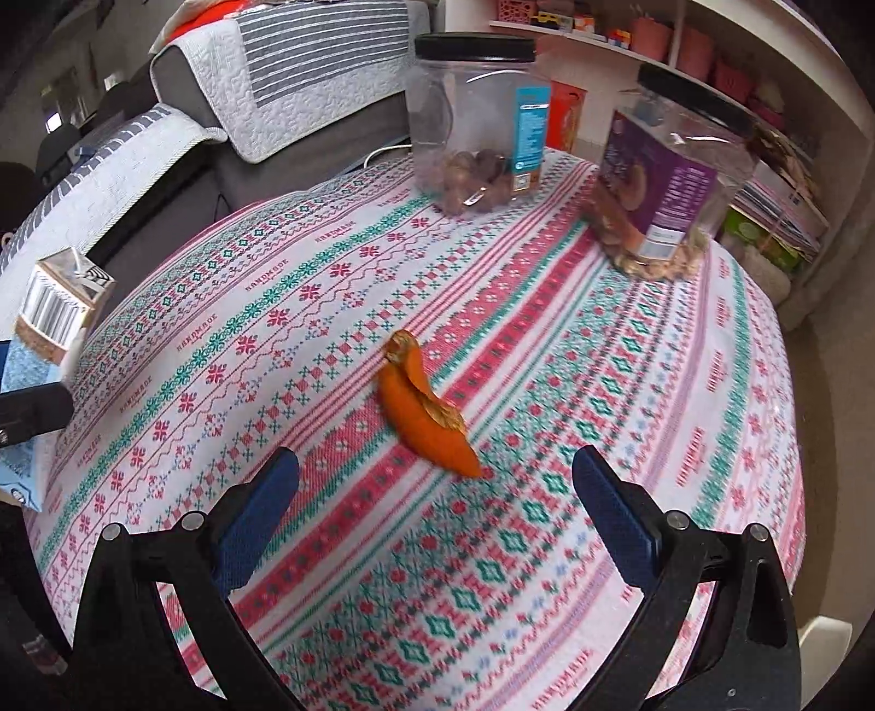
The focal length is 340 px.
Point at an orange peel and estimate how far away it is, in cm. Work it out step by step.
Pixel: (427, 411)
Edge pixels: (393, 430), (445, 400)
Apparent size = √((445 − 393)² + (430 − 400)²) = 60 px
Actual size ≈ 3.0 cm
Distance from the camera = focal length × actual size ÷ apparent size = 340 × 3.0 ÷ 60 = 17.0 cm
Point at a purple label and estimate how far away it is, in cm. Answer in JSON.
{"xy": [673, 175], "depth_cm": 15.2}
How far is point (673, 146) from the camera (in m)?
0.141
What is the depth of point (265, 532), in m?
0.078
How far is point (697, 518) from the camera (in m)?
0.131
